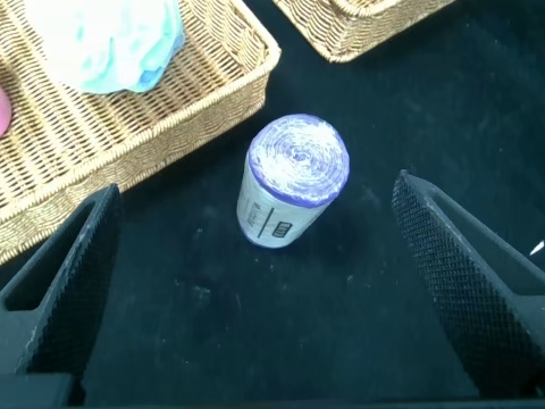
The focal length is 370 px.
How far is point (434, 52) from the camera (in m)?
0.425
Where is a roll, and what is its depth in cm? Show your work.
Pixel: (296, 158)
Endpoints: (250, 145), (321, 211)
Size in the image = √((321 − 250)² + (211 − 145)²) = 97 px
Real size ≈ 6.1 cm
Distance = focal length × real size ÷ size in the image = 370 × 6.1 ÷ 97 = 23.3 cm
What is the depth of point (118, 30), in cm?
28.3
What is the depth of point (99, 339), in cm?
28.7
